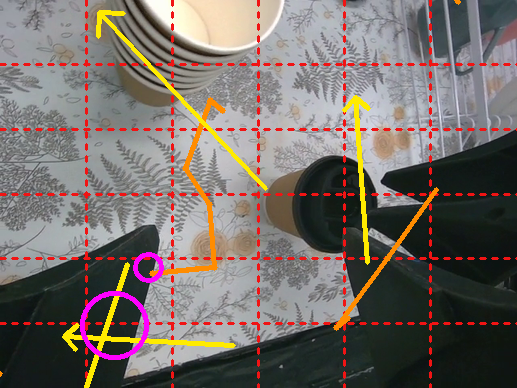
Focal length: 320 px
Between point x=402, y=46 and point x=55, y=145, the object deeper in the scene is point x=402, y=46.
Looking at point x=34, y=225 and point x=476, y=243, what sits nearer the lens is point x=476, y=243.
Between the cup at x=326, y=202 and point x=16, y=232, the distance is 26.4cm.
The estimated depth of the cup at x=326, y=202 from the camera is 27.5cm.
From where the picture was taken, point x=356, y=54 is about 42.8cm away.
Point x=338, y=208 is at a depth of 28.2cm.
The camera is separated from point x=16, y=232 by 26.2cm.
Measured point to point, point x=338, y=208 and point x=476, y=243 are 11.6cm apart.
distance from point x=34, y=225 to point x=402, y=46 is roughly 51.8cm
